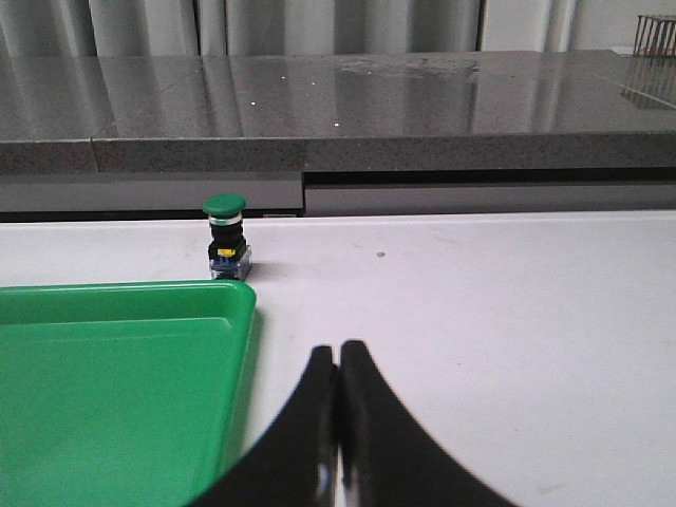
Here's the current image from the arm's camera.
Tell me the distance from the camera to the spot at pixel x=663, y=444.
Approx. 314 mm.
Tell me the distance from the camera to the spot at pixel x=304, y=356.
Approx. 391 mm.
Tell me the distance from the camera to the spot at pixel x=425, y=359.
Approx. 387 mm.
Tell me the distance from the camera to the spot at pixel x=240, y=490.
Approx. 64 mm.
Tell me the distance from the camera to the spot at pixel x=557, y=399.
Approx. 348 mm.
